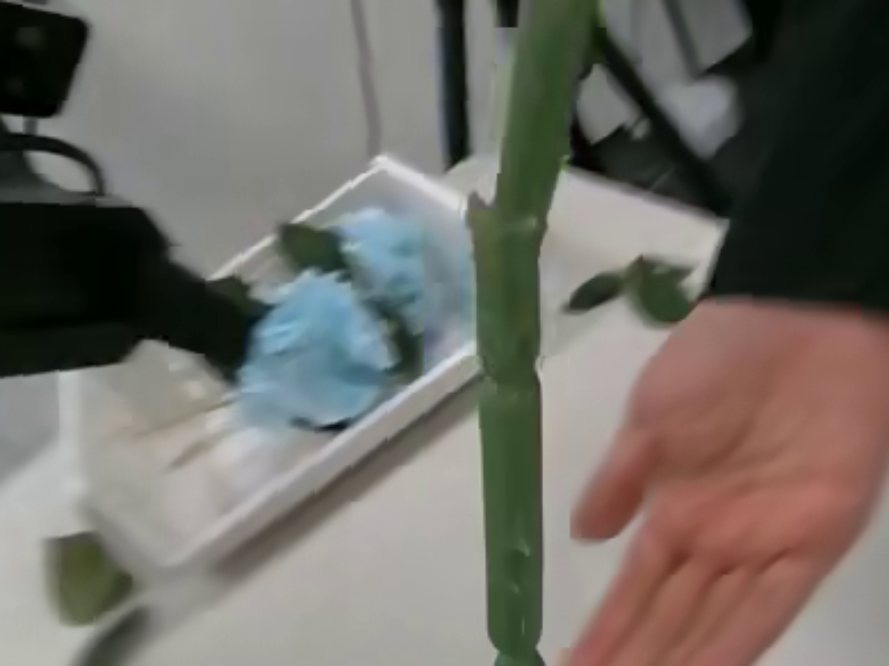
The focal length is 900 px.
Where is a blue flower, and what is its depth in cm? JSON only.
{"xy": [317, 347], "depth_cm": 69.6}
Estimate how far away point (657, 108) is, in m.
1.235
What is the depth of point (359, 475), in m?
0.715
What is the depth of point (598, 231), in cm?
85.4
